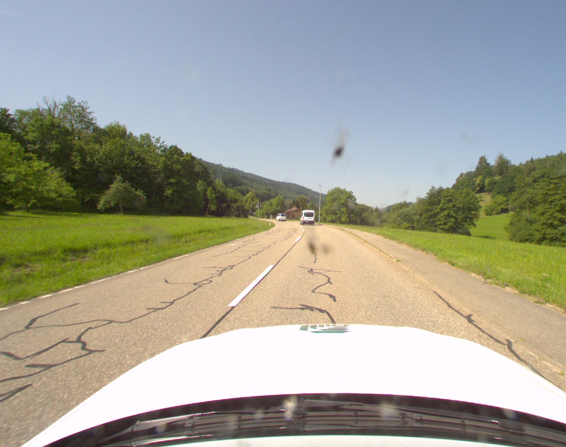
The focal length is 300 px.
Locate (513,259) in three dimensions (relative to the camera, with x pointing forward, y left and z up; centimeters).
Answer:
(843, -706, -109)

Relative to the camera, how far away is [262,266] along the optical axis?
893 cm

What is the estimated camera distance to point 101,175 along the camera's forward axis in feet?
188

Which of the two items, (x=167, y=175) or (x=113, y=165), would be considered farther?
(x=167, y=175)

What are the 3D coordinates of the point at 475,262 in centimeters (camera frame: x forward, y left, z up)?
(768, -530, -106)

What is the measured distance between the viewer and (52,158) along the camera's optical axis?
176ft

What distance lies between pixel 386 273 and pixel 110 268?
23.9 feet

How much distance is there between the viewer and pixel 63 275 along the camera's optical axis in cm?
843

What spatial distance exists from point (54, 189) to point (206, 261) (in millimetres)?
37990

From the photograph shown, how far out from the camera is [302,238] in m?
19.4

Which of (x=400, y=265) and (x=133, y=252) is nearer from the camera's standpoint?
(x=400, y=265)

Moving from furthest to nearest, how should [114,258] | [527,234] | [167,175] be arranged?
[527,234] > [167,175] > [114,258]

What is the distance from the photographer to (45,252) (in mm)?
9213

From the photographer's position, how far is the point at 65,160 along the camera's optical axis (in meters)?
56.0

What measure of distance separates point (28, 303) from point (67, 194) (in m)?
39.9

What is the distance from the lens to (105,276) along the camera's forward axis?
8063 millimetres

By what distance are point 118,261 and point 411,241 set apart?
11.2m

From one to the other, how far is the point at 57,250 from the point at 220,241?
7.76 m

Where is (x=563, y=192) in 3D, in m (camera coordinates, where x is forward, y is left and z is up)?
(66.34, -69.93, 7.48)

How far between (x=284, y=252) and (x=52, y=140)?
6171 centimetres

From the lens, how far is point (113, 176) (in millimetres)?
57206

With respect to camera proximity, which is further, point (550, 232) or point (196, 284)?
point (550, 232)

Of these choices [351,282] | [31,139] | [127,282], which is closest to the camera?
[351,282]
